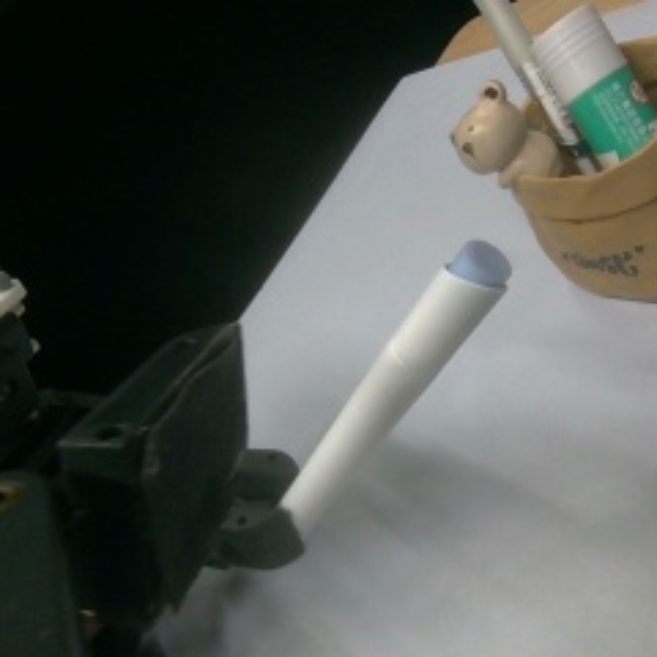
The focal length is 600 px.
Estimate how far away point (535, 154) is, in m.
0.21
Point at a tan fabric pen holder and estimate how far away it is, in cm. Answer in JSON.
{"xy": [641, 225], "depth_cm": 20.2}
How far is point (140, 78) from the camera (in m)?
0.88
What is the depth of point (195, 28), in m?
0.93
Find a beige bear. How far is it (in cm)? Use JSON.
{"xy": [510, 149], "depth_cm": 21.0}
